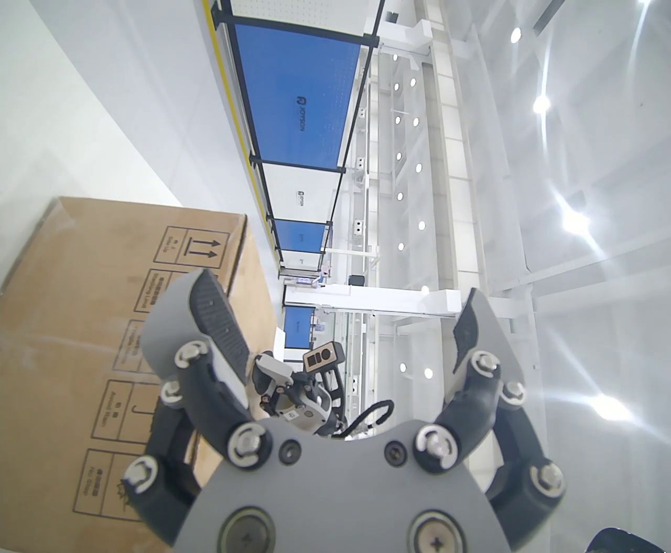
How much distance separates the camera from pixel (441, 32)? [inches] I'd estimate 232.2in.
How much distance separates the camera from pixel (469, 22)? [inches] I'd estimate 206.4in.
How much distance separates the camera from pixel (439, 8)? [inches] I'd estimate 233.8in.
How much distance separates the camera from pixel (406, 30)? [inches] I'd estimate 226.8in.
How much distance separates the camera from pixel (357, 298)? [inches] I'd estimate 239.0in.
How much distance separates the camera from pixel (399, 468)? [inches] I'd estimate 2.2in.
